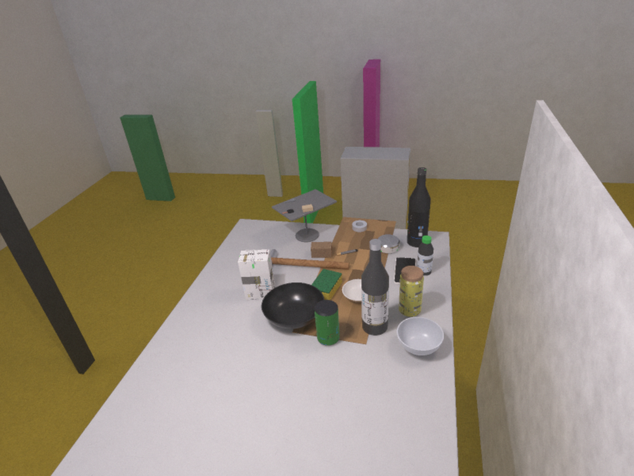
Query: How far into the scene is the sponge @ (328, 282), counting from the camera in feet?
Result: roughly 4.6 ft
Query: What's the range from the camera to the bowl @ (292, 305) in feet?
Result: roughly 4.5 ft
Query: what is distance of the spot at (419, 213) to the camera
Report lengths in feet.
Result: roughly 5.0 ft
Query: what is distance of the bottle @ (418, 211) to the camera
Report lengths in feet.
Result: roughly 5.0 ft
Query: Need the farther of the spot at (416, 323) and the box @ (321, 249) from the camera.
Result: the box @ (321, 249)
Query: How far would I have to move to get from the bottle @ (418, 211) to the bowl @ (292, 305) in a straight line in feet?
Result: roughly 1.8 ft
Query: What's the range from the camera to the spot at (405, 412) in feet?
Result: roughly 3.4 ft
